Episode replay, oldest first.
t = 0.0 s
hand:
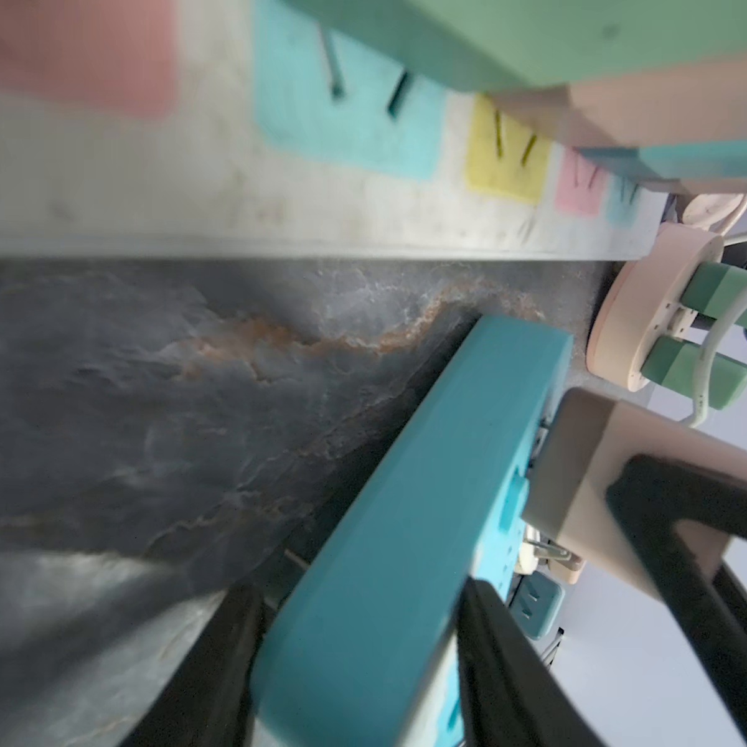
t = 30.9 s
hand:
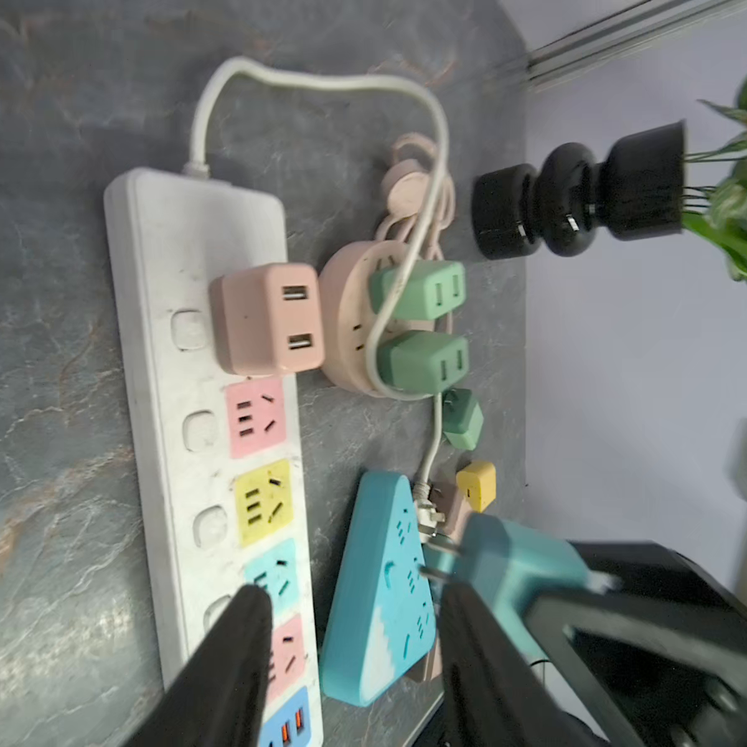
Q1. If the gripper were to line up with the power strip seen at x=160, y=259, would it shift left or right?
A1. Going by the photo, left.

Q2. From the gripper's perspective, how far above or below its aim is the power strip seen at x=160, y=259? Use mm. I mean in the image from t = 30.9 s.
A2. 49 millimetres up in the wrist view.

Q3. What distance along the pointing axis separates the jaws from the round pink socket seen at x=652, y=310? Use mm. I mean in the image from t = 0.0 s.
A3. 158 millimetres along the approach axis.

